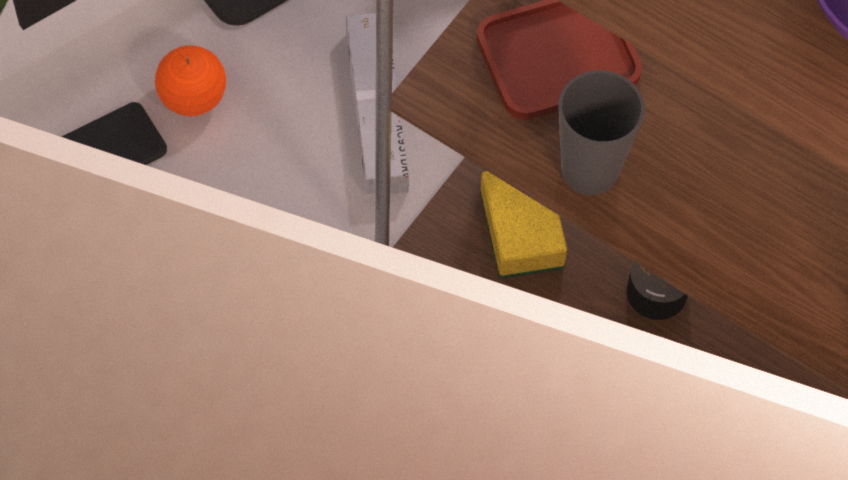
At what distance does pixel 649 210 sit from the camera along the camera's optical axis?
1878 mm

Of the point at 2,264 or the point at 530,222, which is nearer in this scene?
the point at 2,264

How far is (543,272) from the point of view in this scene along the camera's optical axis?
2.189 metres

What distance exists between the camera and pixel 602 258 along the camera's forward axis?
219.7cm

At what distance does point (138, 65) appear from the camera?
2.294m

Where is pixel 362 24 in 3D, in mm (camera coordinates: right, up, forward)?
(-63, 221, 2280)

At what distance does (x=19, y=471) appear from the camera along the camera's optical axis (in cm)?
235.3

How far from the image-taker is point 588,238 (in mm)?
2207

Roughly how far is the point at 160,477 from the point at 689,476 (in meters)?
0.661

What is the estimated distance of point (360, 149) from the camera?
224.9 cm

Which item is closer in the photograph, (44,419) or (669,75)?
(669,75)

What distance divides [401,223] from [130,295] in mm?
453

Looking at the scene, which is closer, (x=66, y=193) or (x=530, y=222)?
(x=66, y=193)

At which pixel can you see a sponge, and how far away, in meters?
(521,230), 2.164 meters

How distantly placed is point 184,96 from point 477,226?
320 mm

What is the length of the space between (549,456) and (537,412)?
8.1 cm

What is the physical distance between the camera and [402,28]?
7.617 feet

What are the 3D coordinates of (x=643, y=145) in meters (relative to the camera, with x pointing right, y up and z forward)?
(0.188, 0.081, 1.907)

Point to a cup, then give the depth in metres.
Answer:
(597, 118), 1.868 metres
